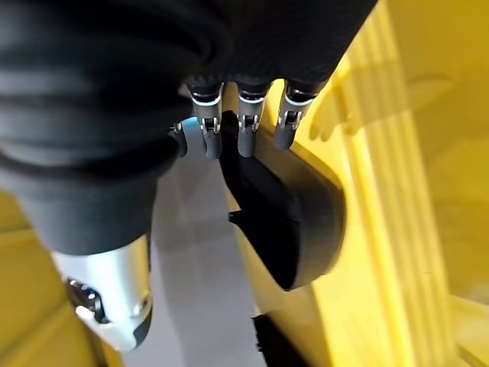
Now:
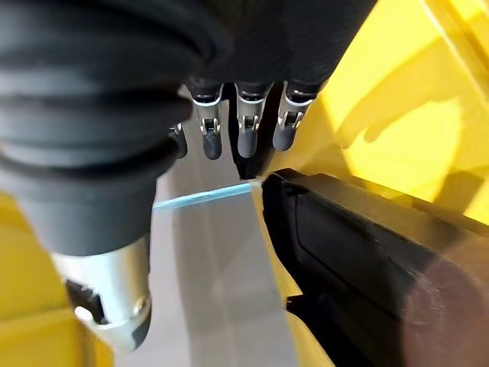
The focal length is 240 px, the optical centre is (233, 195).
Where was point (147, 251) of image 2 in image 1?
on the gripper
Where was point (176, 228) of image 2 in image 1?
hidden
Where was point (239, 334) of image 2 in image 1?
[199, 251]
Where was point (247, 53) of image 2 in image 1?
on the gripper
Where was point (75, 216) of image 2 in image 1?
on the gripper
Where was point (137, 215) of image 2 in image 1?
on the gripper
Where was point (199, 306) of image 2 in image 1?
[163, 231]
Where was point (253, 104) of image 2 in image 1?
on the gripper
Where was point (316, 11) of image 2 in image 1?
on the gripper
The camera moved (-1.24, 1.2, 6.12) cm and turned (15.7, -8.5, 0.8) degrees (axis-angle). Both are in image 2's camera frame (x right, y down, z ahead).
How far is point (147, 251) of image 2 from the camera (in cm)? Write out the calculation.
In image 1: it moves with the camera, so can't triangulate
Estimated depth ≈ 7.9 cm
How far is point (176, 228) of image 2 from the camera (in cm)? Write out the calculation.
In image 1: hidden, so can't triangulate
Estimated depth ≈ 86.4 cm
